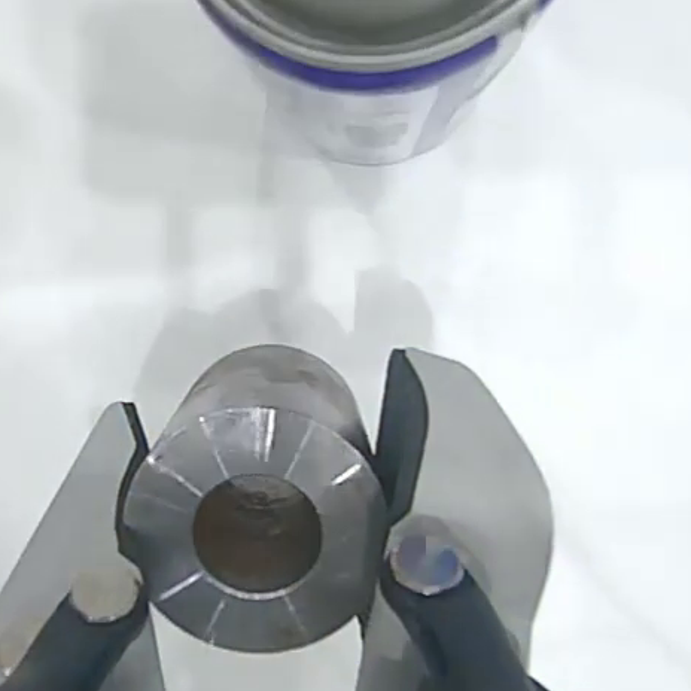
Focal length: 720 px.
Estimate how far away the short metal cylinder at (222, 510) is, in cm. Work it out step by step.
Actual size ≈ 3.5 cm
Endpoints: (127, 536), (373, 470)
Apparent size = √((373 − 127)² + (536 − 470)²) = 255 px
Distance = focal length × actual size / apparent size = 720 × 3.5 / 255 = 9.9 cm
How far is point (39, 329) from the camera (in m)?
0.18
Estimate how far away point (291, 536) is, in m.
0.10
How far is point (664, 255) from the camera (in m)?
0.16
